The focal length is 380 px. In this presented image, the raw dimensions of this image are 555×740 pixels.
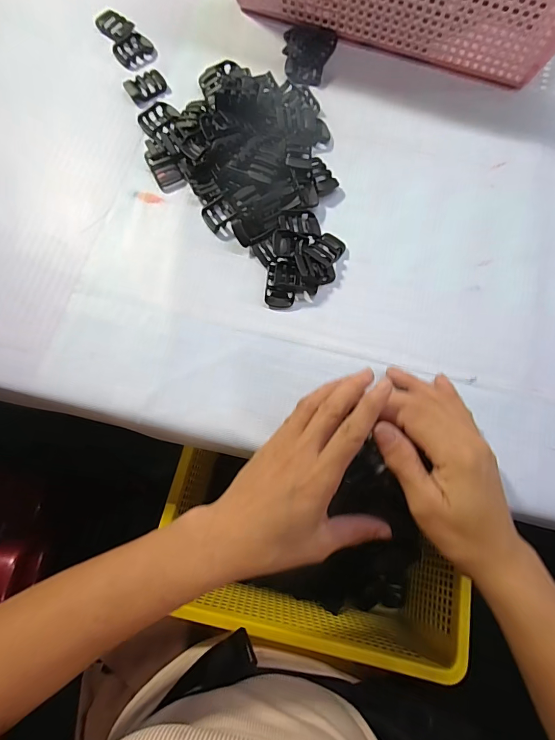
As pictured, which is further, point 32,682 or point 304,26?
point 304,26

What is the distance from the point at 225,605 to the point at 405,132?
49.7 centimetres

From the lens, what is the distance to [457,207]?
0.34 metres

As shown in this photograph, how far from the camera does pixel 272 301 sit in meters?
0.32

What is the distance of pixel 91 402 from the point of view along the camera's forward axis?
28.7 cm

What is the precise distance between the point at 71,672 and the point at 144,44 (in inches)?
21.98

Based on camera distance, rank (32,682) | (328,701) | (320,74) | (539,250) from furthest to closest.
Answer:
(320,74), (539,250), (328,701), (32,682)

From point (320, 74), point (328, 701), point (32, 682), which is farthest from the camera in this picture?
point (320, 74)

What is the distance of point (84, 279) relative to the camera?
32.4 centimetres

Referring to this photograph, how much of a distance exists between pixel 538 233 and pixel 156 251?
34.1cm

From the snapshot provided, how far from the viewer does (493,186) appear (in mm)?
350

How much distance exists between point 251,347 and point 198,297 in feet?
0.21

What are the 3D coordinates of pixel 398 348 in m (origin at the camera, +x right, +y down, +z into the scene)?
(0.101, -0.018, 0.316)

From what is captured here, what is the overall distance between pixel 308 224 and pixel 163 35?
11.03 inches

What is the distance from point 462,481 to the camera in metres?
0.23

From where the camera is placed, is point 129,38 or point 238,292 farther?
point 129,38

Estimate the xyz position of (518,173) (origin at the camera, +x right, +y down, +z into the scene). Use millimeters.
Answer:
(226, -185, 356)

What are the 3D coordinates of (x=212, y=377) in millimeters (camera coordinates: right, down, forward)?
(-53, 6, 308)

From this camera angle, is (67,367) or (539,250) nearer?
(67,367)

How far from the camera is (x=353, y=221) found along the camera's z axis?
0.35 metres

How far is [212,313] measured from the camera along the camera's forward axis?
32.3cm

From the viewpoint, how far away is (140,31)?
0.40 m

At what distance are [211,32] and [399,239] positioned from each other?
31.5cm
